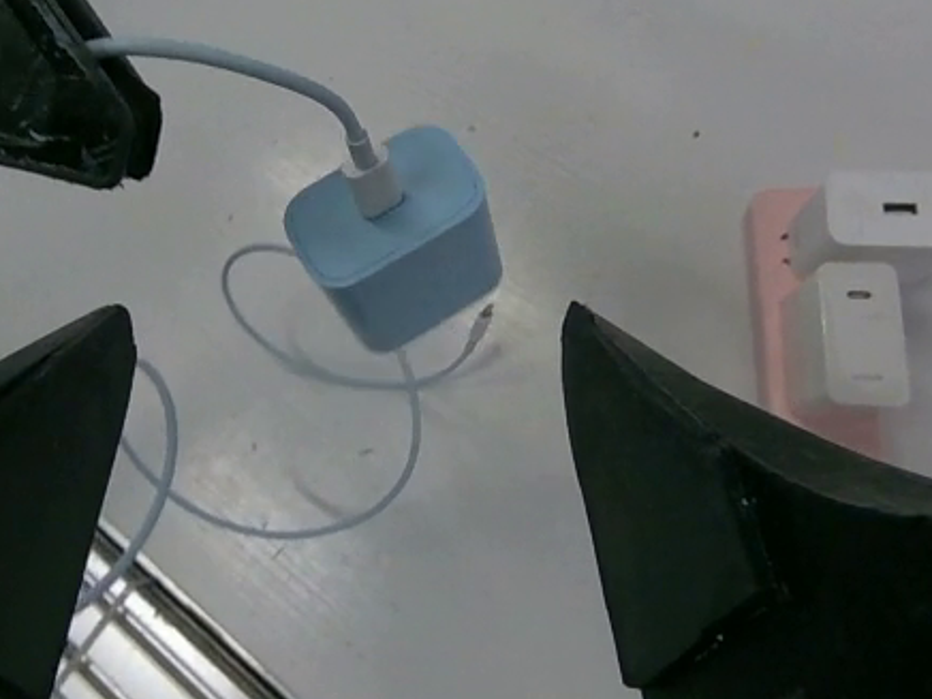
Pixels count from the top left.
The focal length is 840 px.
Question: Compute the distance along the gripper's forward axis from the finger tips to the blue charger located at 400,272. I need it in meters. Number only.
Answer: 0.025

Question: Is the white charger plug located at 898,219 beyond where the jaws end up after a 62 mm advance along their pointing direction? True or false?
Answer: True.

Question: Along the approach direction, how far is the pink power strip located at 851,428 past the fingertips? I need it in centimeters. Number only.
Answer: 8.3

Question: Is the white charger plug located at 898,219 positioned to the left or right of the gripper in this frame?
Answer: right

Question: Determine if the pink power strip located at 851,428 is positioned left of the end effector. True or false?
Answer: False.

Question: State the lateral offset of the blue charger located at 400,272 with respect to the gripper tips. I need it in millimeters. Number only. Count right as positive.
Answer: 11

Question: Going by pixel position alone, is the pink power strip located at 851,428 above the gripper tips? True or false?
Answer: False.

